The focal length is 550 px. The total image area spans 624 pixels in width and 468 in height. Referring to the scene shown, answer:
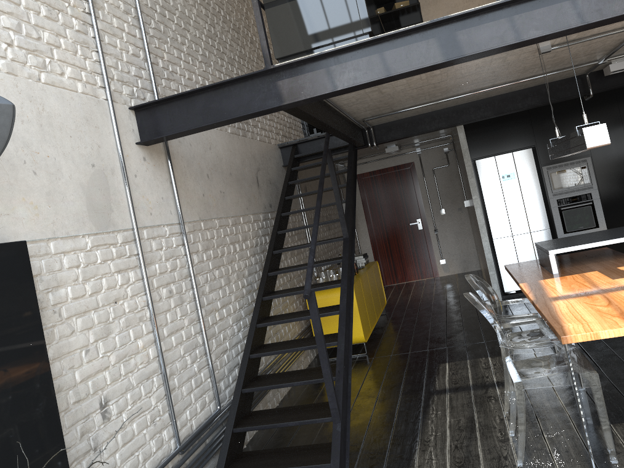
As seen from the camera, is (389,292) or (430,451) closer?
(430,451)

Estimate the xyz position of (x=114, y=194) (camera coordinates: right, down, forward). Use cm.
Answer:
(-113, -23, 312)

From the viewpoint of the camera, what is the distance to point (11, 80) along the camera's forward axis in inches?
98.0

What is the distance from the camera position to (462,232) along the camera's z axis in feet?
33.3

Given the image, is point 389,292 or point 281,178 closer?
point 281,178

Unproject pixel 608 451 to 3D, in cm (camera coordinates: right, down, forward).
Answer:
(155, 113, 293)

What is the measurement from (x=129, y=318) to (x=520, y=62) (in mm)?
3613

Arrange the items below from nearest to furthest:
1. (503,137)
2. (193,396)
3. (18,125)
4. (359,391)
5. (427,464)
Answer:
(18,125)
(427,464)
(193,396)
(359,391)
(503,137)

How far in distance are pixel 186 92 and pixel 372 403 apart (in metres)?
2.84

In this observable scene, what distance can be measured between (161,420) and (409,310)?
519 cm

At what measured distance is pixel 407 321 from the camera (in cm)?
715

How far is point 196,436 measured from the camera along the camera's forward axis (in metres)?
3.48

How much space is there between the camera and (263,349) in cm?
409

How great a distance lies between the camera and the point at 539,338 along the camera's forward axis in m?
3.69

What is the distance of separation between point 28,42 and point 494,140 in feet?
19.2

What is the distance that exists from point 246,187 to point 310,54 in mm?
2166

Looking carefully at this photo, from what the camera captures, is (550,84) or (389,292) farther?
(389,292)

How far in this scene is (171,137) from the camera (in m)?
3.45

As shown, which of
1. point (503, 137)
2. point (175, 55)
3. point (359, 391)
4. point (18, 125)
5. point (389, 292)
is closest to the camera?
point (18, 125)

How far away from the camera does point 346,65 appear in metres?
3.14

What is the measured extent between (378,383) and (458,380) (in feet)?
2.36

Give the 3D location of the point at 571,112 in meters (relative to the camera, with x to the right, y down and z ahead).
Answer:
(3.30, -1.54, 6.85)

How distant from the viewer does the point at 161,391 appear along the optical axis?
10.6ft
